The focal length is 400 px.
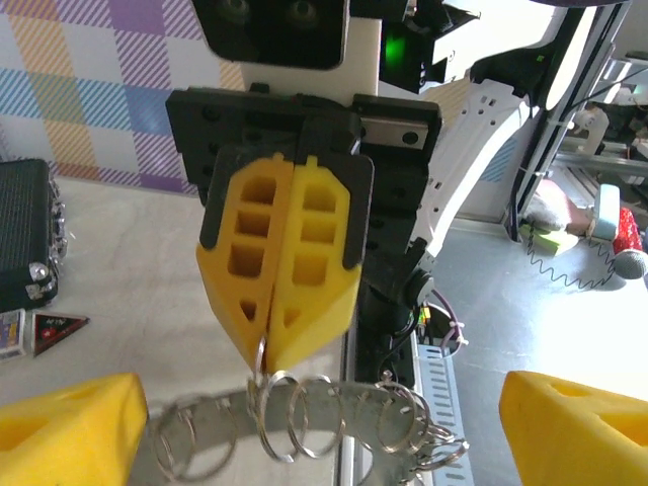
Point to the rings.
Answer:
[304, 415]

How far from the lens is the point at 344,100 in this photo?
156mm

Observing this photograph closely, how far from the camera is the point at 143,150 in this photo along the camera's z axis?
0.78 metres

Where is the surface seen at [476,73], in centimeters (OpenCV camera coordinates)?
(17.4, -18.8, 43.4)

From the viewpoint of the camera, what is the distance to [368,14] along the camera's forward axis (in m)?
0.11

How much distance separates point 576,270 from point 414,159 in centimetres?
64.4

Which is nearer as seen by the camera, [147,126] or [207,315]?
[207,315]

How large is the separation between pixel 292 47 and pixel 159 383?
1.361 feet

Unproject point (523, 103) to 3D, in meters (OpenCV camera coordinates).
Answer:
(0.215, -0.147, 0.412)

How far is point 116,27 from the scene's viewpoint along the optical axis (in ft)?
2.12

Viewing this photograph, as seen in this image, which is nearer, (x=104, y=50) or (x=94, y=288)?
(x=94, y=288)

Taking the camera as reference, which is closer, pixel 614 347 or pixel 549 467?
pixel 549 467

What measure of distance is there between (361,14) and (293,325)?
0.09 meters

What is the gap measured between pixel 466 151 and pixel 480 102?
56 millimetres

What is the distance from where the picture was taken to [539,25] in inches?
13.88

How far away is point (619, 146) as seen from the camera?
112.8 cm

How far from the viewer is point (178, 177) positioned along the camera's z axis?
2.642 feet

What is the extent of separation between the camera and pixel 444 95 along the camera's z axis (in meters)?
0.66
